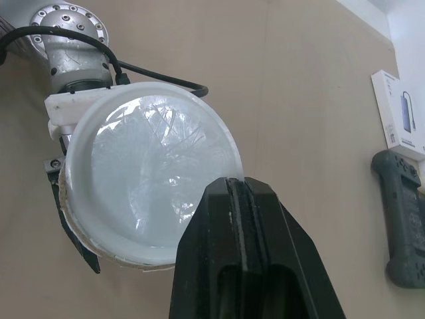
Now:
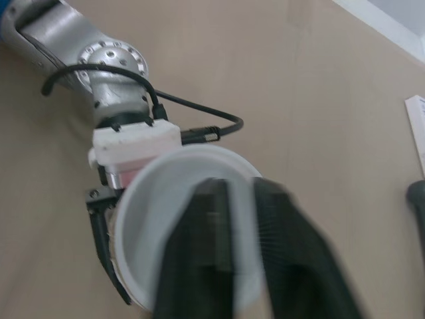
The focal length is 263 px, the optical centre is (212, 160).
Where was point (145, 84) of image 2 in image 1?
[106, 51]
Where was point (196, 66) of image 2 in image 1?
[164, 39]
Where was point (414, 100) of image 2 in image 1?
[379, 74]
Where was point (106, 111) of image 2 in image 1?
[64, 78]
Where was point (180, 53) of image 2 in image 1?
[146, 25]
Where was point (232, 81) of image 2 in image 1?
[202, 54]
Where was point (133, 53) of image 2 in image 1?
[91, 18]
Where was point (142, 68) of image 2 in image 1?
[102, 35]
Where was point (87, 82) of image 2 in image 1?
[42, 47]
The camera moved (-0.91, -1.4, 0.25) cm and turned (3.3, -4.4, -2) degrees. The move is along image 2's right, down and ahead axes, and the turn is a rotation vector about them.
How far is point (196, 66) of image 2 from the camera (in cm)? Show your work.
Same point in image 1: (164, 39)
Lens distortion: small
With the camera's turn undone = (164, 39) rotated by (-3.3, 4.4, 2) degrees = (189, 57)
Parallax in y = 57 - 66 = -9 px, too small to triangulate
Estimated depth ≈ 35.3 cm
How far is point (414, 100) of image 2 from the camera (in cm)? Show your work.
Same point in image 1: (379, 74)
Lens distortion: small
With the camera's turn undone = (379, 74) rotated by (-3.3, 4.4, 2) degrees = (408, 93)
Parallax in y = 93 - 100 = -7 px, too small to triangulate
Estimated depth ≈ 56.7 cm
